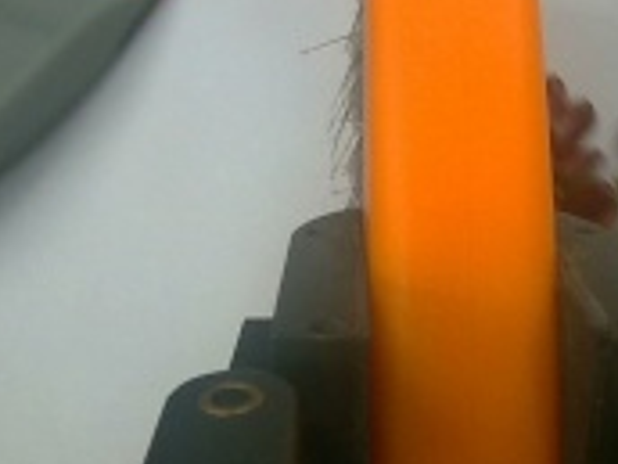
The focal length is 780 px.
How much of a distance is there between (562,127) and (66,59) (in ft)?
0.472

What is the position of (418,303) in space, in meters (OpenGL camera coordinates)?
(0.012, -0.008, -0.084)

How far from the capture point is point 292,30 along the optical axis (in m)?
0.233

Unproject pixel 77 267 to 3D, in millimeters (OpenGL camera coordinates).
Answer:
(-66, -11, -233)

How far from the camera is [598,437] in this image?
74 mm

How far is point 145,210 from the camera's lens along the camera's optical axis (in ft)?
0.757

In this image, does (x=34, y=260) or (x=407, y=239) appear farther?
(x=34, y=260)

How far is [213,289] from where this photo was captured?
0.210 metres

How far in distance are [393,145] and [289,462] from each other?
39 millimetres

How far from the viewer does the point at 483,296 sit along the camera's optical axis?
0.083 m

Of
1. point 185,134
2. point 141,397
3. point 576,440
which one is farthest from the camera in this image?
point 185,134

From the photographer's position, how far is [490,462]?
81 mm

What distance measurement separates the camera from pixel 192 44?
248 mm

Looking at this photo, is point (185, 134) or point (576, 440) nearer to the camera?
point (576, 440)

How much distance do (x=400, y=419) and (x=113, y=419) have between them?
0.142 meters

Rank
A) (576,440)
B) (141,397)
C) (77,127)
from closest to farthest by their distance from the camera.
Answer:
(576,440)
(141,397)
(77,127)

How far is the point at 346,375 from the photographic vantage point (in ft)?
0.245

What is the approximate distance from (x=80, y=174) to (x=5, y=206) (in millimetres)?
29

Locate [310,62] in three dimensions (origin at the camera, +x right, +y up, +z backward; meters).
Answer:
(0.001, 0.047, -0.225)

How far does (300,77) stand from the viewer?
0.738 feet

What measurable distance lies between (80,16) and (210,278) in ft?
0.362

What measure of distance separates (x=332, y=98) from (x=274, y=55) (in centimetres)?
2.7
